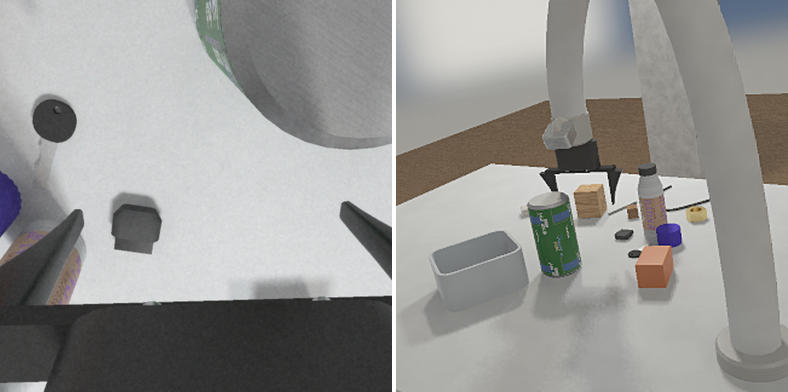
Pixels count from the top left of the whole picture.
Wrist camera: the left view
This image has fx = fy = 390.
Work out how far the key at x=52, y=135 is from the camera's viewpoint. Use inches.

8.1

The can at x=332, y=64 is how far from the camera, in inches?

3.3

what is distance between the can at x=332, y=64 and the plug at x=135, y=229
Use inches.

6.4

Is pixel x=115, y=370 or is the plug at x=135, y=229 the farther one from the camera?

plug at x=135, y=229

